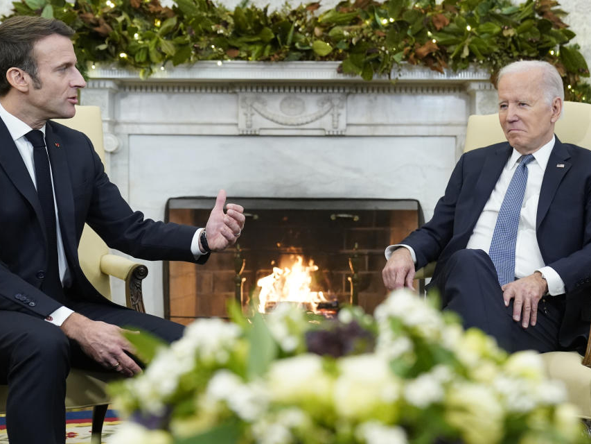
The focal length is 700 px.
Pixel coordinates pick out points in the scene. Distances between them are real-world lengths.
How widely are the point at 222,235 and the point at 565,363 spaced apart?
926 mm

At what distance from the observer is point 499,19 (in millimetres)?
3260

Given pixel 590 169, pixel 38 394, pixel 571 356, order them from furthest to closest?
pixel 590 169
pixel 571 356
pixel 38 394

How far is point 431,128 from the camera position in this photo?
12.0 feet

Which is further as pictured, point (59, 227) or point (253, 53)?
point (253, 53)

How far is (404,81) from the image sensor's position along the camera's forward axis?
3494 mm

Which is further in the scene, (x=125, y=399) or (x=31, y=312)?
(x=31, y=312)

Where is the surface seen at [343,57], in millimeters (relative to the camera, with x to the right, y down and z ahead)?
(232, -799, 3395)

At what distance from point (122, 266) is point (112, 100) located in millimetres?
1703

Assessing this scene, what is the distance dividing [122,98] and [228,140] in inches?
23.4

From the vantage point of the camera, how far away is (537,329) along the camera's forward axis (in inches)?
74.8

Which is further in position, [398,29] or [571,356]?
[398,29]

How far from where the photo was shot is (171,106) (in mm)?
3642

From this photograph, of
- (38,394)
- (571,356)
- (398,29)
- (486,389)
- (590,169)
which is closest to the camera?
(486,389)

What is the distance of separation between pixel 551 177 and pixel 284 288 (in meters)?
1.83

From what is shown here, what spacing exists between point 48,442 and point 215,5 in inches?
98.6

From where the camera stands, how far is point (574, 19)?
3.49 meters

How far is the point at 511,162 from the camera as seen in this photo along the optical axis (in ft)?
7.53

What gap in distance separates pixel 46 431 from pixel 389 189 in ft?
8.30

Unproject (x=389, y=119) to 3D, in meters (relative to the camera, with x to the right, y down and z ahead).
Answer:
(0.48, -0.53, 3.63)

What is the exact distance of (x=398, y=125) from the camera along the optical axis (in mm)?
3640

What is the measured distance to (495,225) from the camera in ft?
7.10

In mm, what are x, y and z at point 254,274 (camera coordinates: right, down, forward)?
(-220, 281, 3751)
